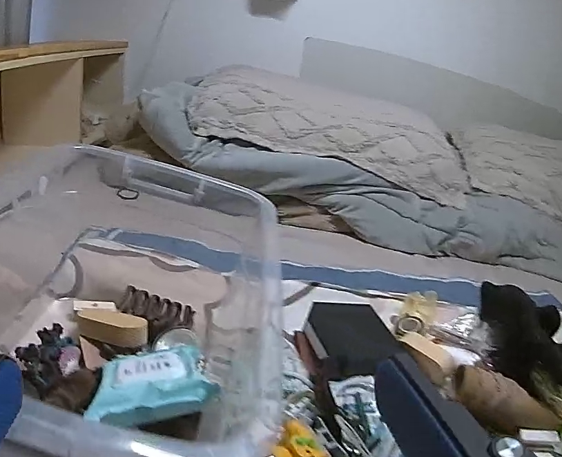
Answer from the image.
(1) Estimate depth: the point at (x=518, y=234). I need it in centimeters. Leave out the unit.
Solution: 93.9
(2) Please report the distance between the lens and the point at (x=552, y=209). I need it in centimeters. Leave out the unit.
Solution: 99.1
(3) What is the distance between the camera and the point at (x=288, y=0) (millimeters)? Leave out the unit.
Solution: 1184
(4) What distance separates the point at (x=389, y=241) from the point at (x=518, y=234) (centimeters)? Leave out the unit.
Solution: 35.8
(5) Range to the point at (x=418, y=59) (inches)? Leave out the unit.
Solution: 49.9
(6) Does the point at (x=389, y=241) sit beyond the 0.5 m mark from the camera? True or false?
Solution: True.
